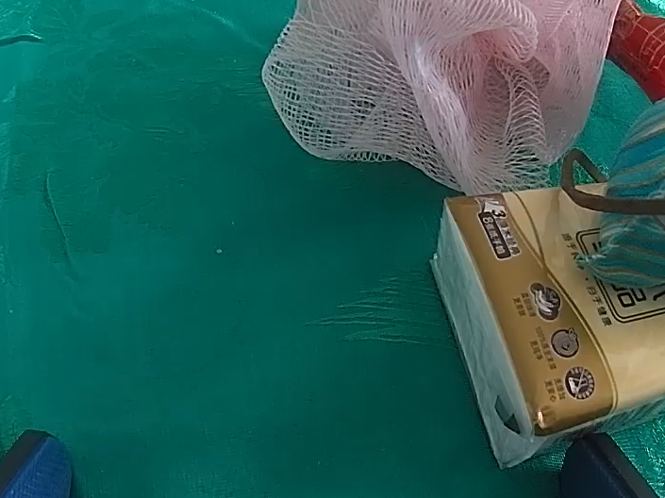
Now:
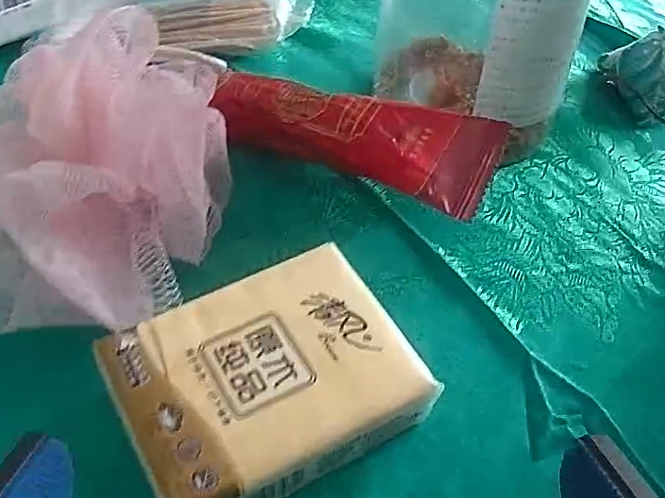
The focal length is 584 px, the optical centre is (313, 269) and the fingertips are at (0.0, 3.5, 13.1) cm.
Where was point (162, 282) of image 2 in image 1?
[527, 162]
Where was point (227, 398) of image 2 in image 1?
[608, 297]
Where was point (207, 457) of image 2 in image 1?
[584, 359]
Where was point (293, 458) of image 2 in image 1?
out of view
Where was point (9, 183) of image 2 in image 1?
out of view
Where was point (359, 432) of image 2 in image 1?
out of view
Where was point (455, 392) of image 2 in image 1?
out of view
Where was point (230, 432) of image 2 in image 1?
[610, 335]
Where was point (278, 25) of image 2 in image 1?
out of view
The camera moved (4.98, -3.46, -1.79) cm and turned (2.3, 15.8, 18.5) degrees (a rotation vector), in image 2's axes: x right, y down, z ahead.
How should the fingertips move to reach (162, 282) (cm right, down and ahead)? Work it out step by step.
Match in image 1: (527, 162)
Lens distortion: too large to triangulate
Depth: about 15.9 cm
Right of the camera = (x - centre x) * depth / focal length = (162 - 313) * 15.9 / 584 = -4.1 cm
Down from the camera = (y - centre y) * depth / focal length = (282 - 269) * 15.9 / 584 = 0.4 cm
From the fingertips = (right, down, depth) - fingertips = (-4.1, 0.4, 15.9) - (0.0, 3.5, 13.1) = (-4.1, -3.1, 2.8) cm
Between the fingers? no
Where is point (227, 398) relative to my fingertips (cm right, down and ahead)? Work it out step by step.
Match in image 1: (608, 297)
Lens distortion: too large to triangulate
Depth: about 13.6 cm
Right of the camera = (x - centre x) * depth / focal length = (227 - 313) * 13.6 / 584 = -2.0 cm
Down from the camera = (y - centre y) * depth / focal length = (398 - 269) * 13.6 / 584 = 3.0 cm
From the fingertips = (right, down, depth) - fingertips = (-2.0, 3.0, 13.6) - (0.0, 3.5, 13.1) = (-2.0, -0.5, 0.5) cm
Between the fingers? maybe
